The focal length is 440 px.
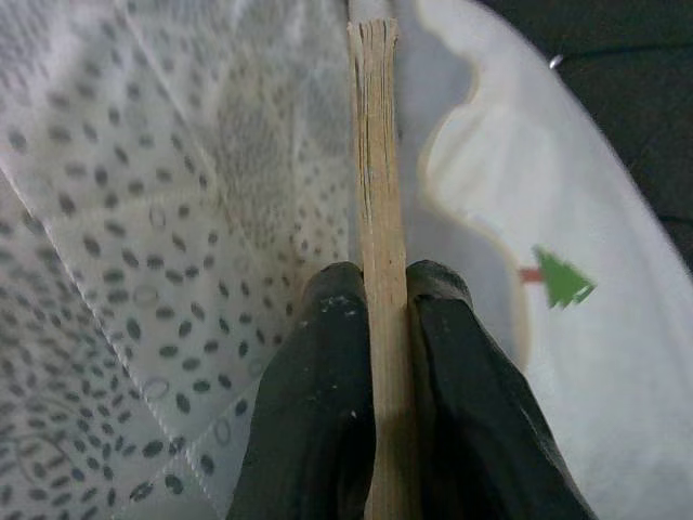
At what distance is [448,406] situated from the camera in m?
0.060

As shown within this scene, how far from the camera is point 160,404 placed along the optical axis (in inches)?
6.30

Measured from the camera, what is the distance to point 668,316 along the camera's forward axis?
0.268m

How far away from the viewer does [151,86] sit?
0.207 m

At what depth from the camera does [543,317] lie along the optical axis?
0.242 meters

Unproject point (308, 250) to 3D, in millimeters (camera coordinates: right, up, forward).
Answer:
(-24, 5, 262)

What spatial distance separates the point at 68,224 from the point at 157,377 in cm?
6.3

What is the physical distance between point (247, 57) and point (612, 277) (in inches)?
10.34

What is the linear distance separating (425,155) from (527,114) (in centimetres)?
8.0

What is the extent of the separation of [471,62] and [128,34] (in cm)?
25.8

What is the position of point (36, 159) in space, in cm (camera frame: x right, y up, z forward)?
(-11.0, 3.5, 15.5)

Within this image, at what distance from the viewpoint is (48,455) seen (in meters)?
0.135

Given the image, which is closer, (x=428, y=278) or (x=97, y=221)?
(x=428, y=278)

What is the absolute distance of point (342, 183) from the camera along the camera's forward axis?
31.7 centimetres

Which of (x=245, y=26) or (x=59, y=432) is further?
(x=245, y=26)

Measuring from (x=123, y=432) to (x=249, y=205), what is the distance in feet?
0.406

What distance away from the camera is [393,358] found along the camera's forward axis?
0.242 feet

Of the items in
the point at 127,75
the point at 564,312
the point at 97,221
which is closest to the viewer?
the point at 97,221

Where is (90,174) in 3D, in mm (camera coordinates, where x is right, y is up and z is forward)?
(-99, 32, 168)

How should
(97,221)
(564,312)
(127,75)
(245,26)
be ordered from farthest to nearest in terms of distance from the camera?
(245,26) → (564,312) → (127,75) → (97,221)

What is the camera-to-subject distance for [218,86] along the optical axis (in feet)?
0.810

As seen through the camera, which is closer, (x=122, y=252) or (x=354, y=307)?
(x=354, y=307)

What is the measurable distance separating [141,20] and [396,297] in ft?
0.710
